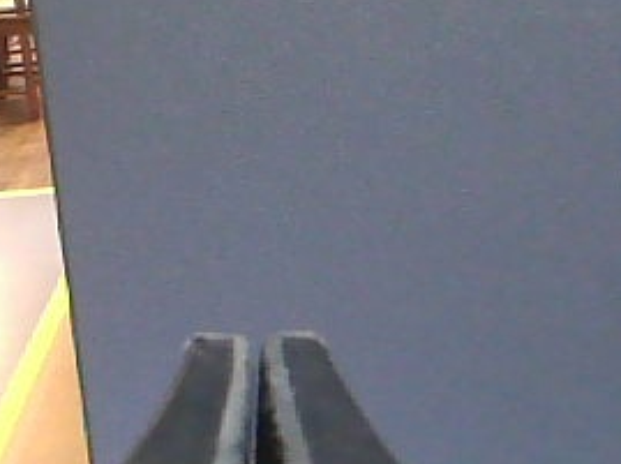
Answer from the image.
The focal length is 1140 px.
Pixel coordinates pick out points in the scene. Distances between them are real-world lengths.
How far does the spot at pixel x=301, y=455 sit from the spot at pixel x=312, y=77? No need to be exact.
17 inches.
Which one's nearer, the spot at pixel x=282, y=377 or the spot at pixel x=162, y=342?
The spot at pixel x=282, y=377.
I want to know how far the spot at pixel x=312, y=77 is from the camera. No need to be exact.
20 inches.
What's the z-distance of the spot at pixel x=109, y=423 from the camera? No need to be exact.
21 inches.
Under 10 inches from the camera, the spot at pixel x=557, y=275? Write 1 for yes and 0 for no.
0
For this image, determine the depth of the spot at pixel x=539, y=100. No need to be exact.
20 inches.
